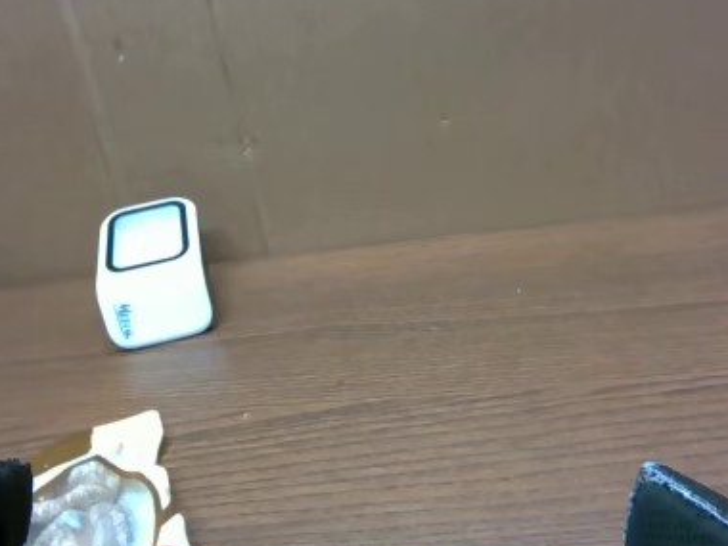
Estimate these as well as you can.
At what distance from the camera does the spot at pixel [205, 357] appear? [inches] approx. 19.5 inches
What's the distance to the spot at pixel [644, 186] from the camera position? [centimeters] approx. 61.0 centimeters
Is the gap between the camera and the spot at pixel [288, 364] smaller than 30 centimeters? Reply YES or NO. NO
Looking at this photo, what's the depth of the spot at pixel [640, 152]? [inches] approx. 23.4 inches
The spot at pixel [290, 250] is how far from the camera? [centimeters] approx. 66.5 centimeters
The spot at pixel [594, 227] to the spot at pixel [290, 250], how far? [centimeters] approx. 30.6 centimeters
